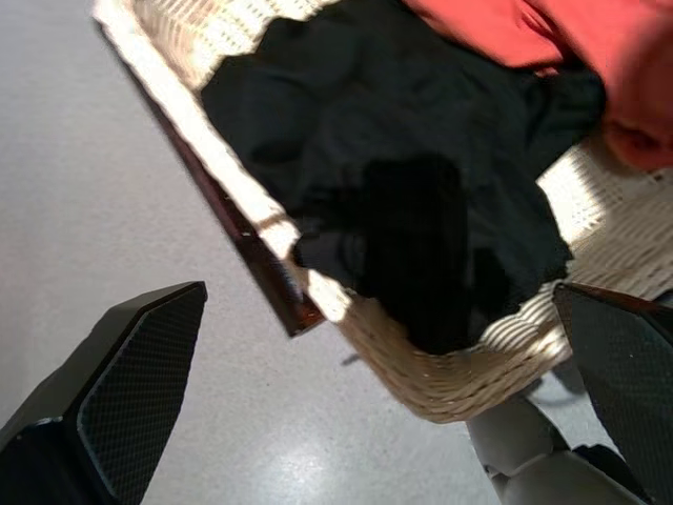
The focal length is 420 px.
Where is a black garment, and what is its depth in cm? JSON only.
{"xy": [403, 146], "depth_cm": 22.2}
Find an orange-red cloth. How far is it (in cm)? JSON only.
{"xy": [623, 37], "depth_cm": 21.2}
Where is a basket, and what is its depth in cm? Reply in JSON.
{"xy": [613, 213], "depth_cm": 25.6}
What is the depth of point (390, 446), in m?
0.610
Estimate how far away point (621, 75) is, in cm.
21.6
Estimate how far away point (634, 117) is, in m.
0.222
